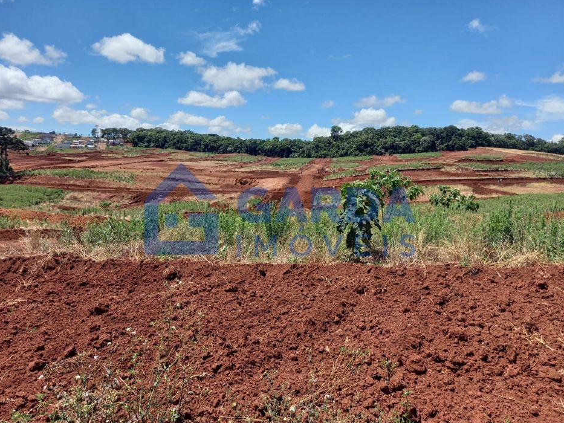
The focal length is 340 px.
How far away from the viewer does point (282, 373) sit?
3.08 meters

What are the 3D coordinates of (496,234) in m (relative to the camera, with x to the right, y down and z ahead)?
(3.50, 0.38, 5.65)

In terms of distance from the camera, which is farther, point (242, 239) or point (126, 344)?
point (242, 239)

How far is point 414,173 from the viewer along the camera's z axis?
42.7m

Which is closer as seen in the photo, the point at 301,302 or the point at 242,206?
the point at 301,302

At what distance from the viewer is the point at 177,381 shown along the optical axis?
2.97 meters

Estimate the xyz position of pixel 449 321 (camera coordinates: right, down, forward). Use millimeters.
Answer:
(1767, 1160, 3656)

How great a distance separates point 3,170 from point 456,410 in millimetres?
49272

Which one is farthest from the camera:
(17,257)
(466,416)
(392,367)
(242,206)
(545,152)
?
(545,152)

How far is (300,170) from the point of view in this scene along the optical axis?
5525 cm

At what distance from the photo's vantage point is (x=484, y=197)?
2704 cm

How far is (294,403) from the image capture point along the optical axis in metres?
2.76

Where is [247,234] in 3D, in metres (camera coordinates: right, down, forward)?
(-0.61, 0.40, 6.12)

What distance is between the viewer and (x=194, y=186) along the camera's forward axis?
124ft

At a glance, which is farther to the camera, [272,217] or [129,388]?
[272,217]

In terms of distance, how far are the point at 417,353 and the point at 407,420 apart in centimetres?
75

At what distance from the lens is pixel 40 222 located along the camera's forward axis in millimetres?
13347

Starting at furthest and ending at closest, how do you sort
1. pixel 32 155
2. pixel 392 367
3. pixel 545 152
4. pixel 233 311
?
pixel 545 152 > pixel 32 155 > pixel 233 311 > pixel 392 367

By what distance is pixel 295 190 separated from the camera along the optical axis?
92.0 ft

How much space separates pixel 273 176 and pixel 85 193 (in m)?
22.8

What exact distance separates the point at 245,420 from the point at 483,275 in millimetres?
3503

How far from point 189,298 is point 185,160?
71.4 metres

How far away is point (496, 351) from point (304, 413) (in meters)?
1.94
